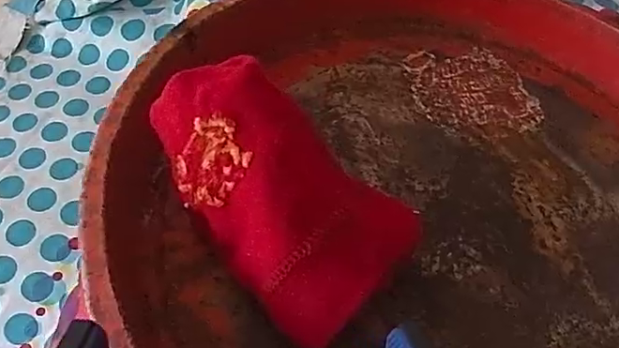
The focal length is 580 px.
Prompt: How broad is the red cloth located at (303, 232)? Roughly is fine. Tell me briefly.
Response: It's about 50 millimeters across.

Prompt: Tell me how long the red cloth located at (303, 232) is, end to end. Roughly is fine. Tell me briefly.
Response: 97 millimeters or so.

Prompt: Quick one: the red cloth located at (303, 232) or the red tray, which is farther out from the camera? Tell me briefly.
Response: the red tray

